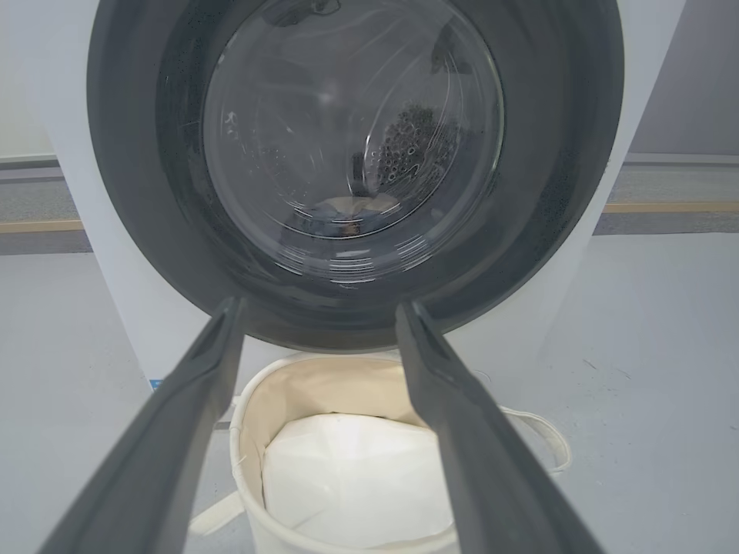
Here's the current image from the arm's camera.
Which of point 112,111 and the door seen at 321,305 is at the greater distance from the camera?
The door seen at 321,305 is the farther one.
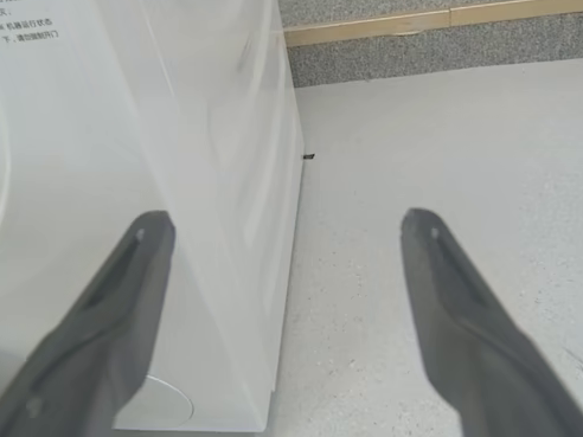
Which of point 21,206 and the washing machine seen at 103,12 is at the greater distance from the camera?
Point 21,206 is the farther one.
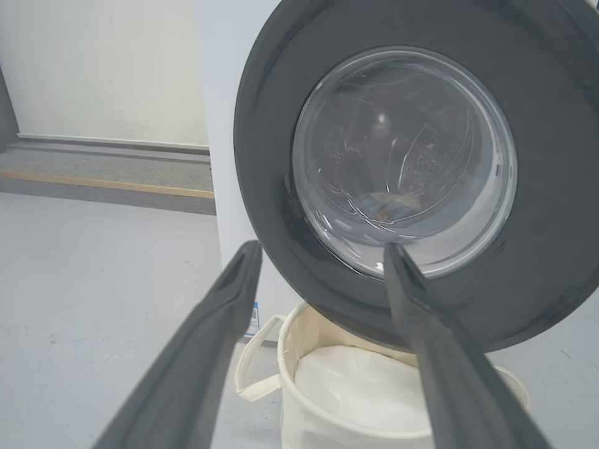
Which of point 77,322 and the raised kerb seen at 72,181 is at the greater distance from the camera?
The raised kerb seen at 72,181 is the farther one.
